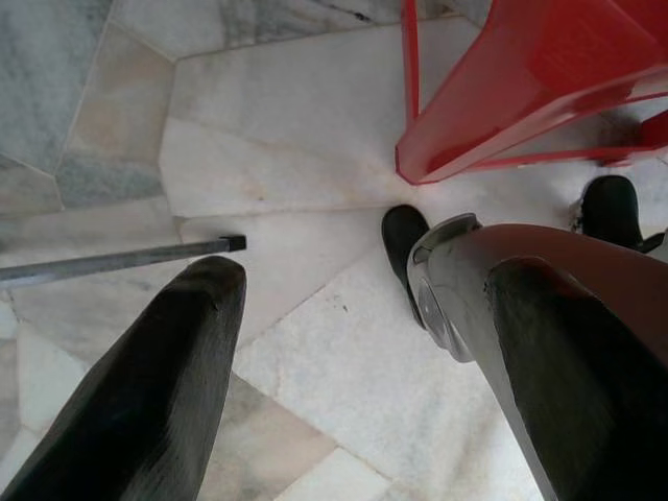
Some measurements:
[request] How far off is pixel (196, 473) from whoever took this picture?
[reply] ~72 mm.
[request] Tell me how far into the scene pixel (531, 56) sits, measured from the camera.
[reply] ~196 mm.
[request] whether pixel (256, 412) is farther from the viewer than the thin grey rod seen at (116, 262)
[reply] Yes.
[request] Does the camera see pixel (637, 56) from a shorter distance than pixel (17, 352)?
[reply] Yes.
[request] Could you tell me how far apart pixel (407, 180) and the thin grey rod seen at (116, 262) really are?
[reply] ~387 mm.
